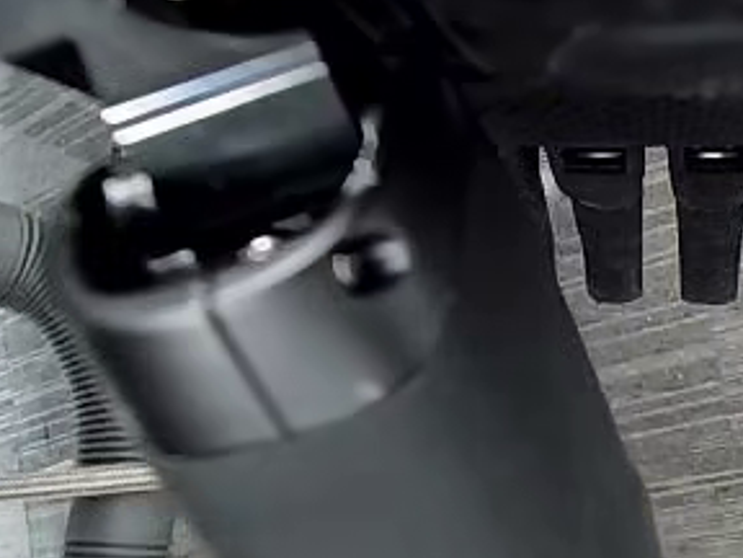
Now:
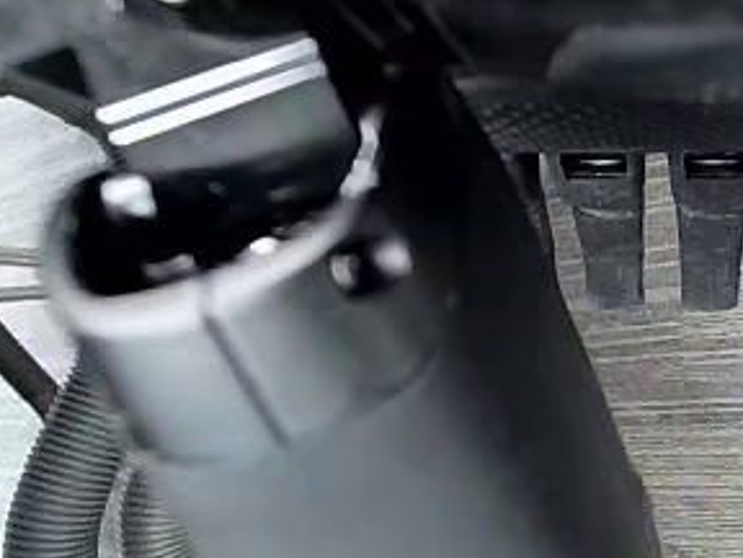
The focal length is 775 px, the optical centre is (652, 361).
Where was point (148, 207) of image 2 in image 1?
on the gripper
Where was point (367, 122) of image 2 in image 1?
on the gripper
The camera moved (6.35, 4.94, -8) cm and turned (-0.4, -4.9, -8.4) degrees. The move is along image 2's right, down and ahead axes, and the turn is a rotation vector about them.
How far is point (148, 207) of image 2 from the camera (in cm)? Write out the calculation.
In image 1: it moves with the camera, so can't triangulate
Estimated depth ≈ 5.2 cm
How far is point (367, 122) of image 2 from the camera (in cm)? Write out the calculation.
In image 1: it moves with the camera, so can't triangulate
Estimated depth ≈ 5.1 cm
